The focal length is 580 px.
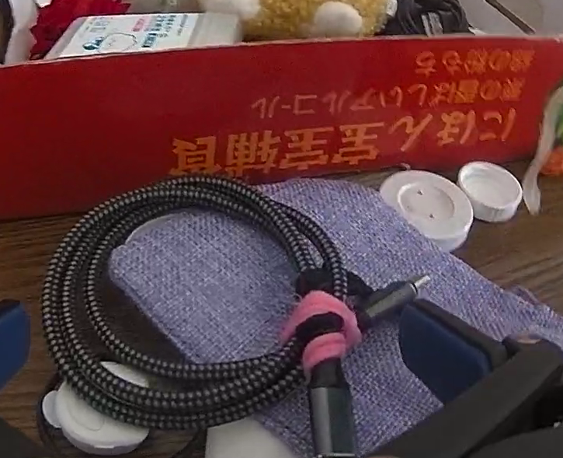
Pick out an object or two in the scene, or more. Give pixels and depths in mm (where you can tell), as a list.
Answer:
- white disc (99,424): 146 mm
- smaller white cap (491,189): 240 mm
- red cardboard box (297,125): 215 mm
- purple fabric pouch (232,283): 180 mm
- white round lid (427,203): 231 mm
- pink tie (317,331)

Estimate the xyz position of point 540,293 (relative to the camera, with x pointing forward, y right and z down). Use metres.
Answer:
(0.212, 0.102, 0.027)

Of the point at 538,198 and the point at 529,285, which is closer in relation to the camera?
the point at 529,285

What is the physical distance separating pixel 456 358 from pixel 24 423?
0.125m

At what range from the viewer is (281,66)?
0.194 meters

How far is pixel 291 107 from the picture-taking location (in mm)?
209

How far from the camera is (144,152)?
0.206m

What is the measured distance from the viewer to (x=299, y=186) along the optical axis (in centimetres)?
22.0

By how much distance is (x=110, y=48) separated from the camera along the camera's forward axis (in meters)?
0.232

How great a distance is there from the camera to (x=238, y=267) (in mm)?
184

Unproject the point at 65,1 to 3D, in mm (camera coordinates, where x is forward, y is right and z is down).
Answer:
(278, -115, -120)

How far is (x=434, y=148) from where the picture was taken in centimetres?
24.6

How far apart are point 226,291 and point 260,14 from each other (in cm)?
15.4

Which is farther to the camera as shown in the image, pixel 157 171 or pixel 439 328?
pixel 157 171

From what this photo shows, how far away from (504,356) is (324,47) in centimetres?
12.8

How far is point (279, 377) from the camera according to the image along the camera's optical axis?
15.2cm

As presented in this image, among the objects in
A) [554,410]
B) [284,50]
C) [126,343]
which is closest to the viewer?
[554,410]

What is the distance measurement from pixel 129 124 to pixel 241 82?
0.042m
